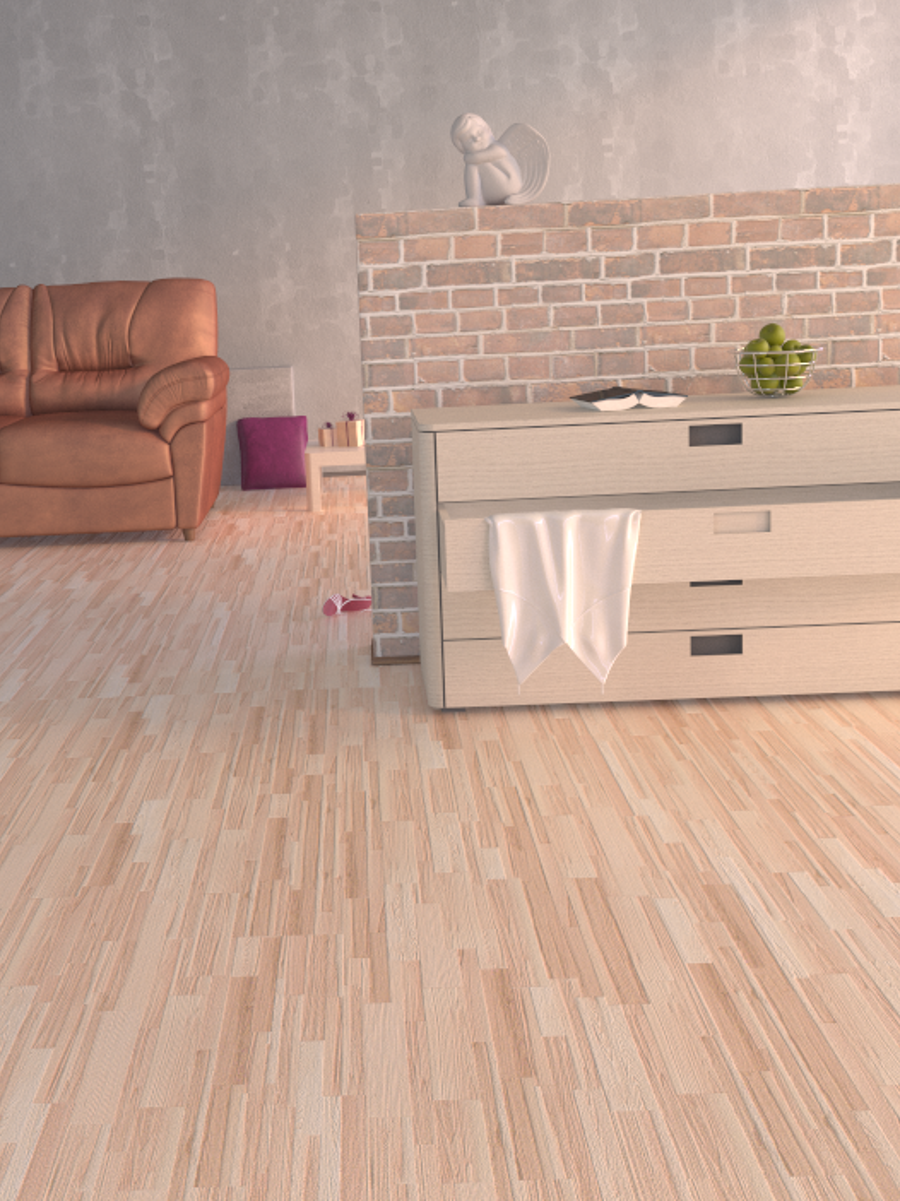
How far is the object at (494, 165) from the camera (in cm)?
350.4
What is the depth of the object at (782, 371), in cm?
325.0
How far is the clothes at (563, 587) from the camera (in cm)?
291.5
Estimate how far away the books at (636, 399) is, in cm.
321.2
